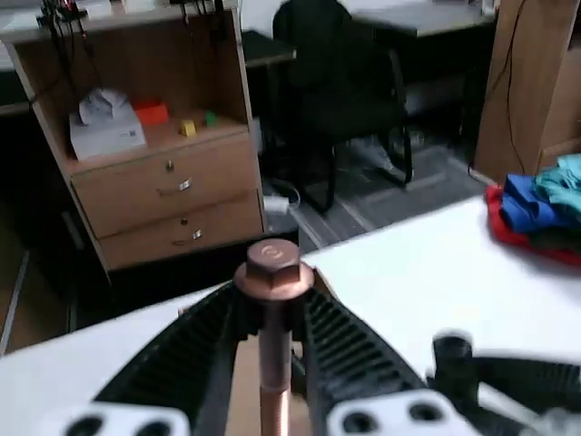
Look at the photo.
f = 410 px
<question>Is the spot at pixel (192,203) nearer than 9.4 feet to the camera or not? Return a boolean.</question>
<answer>True</answer>
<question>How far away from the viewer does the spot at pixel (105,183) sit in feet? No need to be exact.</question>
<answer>4 feet.</answer>
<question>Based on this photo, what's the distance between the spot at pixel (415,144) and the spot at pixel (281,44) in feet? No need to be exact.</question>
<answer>4 feet.</answer>
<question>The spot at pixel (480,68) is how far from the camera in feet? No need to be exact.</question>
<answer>7 feet.</answer>
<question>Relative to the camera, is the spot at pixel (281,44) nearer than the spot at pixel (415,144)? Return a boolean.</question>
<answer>True</answer>
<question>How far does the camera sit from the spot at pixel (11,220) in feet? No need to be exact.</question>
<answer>5 feet.</answer>
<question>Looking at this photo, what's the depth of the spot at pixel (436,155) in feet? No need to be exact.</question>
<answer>7 feet.</answer>
